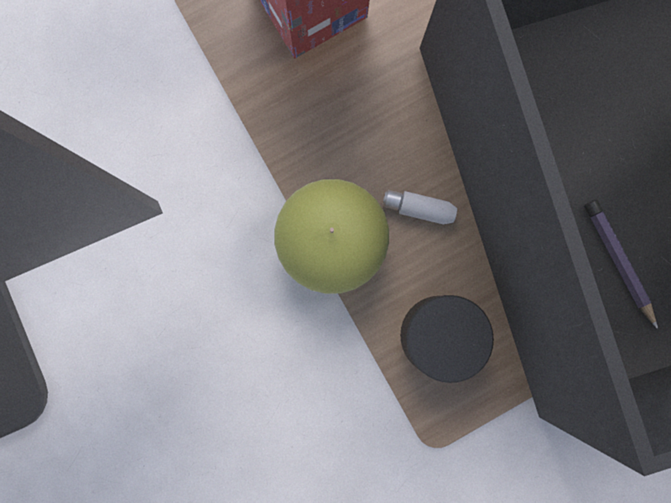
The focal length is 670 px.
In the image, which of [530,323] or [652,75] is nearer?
[530,323]

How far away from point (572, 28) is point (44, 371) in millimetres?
487

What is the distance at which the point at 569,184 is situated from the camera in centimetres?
51.4

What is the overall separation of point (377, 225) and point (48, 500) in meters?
0.322

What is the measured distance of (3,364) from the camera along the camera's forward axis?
49.7 cm

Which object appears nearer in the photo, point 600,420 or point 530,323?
point 600,420

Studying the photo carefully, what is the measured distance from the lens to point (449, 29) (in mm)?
430

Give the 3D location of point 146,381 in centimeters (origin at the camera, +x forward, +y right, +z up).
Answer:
(50.6, -14.4, -9.9)

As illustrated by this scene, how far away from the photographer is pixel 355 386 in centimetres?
50.7

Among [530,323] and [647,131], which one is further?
[647,131]

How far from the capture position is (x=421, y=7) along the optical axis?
20.74 inches

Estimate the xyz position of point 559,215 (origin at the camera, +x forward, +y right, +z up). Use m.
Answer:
(0.344, 0.115, 0.018)

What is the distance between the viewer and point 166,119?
0.522 metres

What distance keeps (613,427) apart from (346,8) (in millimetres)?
332

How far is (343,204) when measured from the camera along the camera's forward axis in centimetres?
44.2

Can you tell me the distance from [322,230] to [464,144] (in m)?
0.127

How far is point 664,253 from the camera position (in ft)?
1.675

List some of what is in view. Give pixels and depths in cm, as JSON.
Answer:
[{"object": "cylinder", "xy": [447, 338], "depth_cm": 46.3}, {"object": "plug", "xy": [420, 206], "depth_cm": 49.7}]
